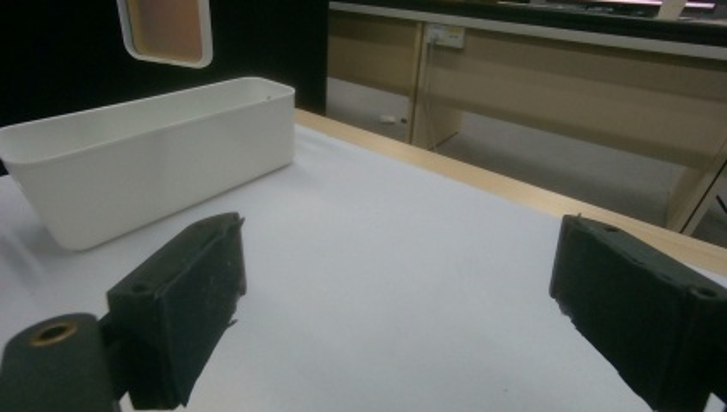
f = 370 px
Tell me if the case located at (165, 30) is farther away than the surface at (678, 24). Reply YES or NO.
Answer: NO.
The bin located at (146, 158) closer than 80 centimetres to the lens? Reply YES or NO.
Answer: YES.
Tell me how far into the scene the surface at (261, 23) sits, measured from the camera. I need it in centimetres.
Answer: Close to 118.0 centimetres.
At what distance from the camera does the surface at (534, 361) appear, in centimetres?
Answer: Roughly 25.4 centimetres from the viewpoint.
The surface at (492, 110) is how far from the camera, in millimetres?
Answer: About 1690 millimetres from the camera.
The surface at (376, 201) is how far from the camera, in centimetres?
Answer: The camera is 42.2 centimetres from the surface at (376, 201).
